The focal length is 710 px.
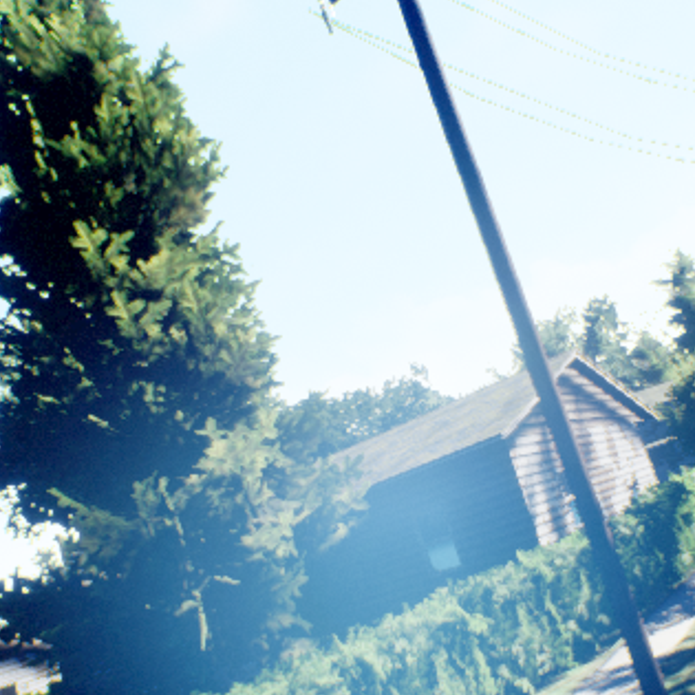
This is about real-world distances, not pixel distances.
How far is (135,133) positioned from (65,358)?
5375 millimetres

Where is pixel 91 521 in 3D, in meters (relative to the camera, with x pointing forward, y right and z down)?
(13.46, -4.67, 3.32)

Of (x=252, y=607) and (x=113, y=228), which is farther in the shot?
(x=113, y=228)

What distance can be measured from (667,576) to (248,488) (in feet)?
32.6

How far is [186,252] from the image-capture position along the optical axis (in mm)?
17699

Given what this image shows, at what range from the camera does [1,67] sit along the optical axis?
19.0m

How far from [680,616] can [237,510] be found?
9.46 m

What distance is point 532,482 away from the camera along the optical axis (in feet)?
51.7

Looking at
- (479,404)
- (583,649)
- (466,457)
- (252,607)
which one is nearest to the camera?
(583,649)

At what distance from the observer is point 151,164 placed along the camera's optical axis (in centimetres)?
1886

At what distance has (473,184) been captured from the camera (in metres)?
6.83

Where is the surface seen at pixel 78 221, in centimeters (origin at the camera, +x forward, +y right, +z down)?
(1696, -585, -264)

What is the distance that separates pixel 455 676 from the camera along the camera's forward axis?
8934mm

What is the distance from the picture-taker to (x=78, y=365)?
15.5 meters

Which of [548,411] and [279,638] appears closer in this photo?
[548,411]

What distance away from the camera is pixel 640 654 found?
217 inches

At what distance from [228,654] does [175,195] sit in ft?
36.2

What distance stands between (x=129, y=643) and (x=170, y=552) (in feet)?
9.76

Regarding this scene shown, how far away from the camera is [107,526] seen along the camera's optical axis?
1368cm

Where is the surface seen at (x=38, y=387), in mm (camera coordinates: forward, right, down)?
(17164, -6964, 1053)

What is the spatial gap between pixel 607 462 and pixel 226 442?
11.5 meters

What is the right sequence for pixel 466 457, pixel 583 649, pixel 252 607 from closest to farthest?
pixel 583 649
pixel 252 607
pixel 466 457

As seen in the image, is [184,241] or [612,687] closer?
[612,687]
